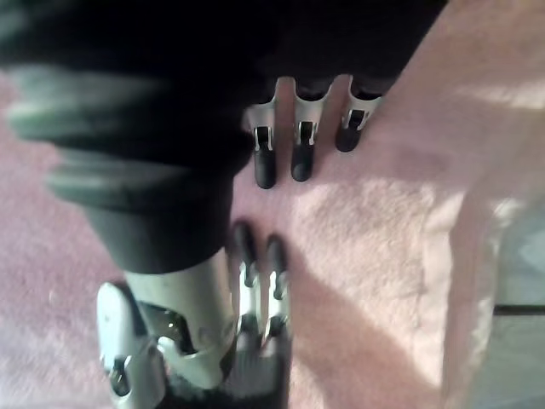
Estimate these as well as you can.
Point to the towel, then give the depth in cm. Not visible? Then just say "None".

<375, 230>, 19.8 cm

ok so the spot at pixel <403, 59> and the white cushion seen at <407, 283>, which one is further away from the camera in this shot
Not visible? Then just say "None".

None

